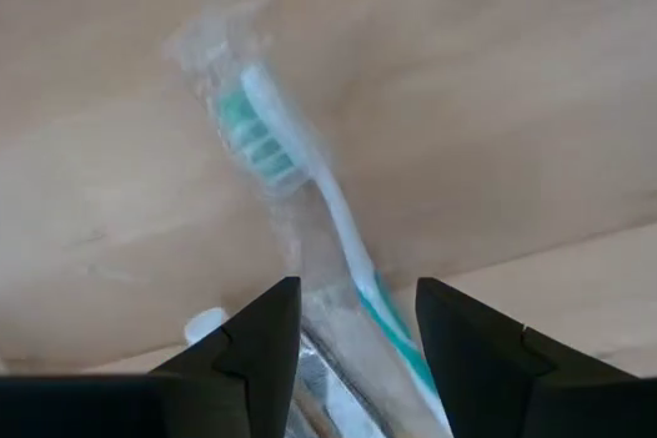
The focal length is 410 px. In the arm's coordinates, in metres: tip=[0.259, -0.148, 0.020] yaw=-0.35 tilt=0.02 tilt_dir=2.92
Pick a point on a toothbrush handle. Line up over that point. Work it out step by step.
Toothbrush handle: at (389, 321)
Going straight down, the gripper lands at: (355, 254)
Offset right in the picture ≈ 0.012 m
Offset up in the picture ≈ -0.025 m
Picture right, in the arm's axes = (cos(yaw), sin(yaw)) = (cos(-0.35), sin(-0.35)) = (0.939, -0.343)
Picture up, in the arm's axes = (-sin(yaw), cos(yaw)) = (0.343, 0.939)
Move = offset right × picture right + offset up × picture up = 0.012 × (0.939, -0.343) + (-0.025) × (0.343, 0.939) = (0.003, -0.028) m
Target = tip + move = (0.259, -0.148) + (0.003, -0.028) = (0.262, -0.176) m
Distance to move = √(0.003² + (-0.028)²) = 0.028 m
Already lined up (within 0.02 m)? 0.028 ≥ 0.02, so no
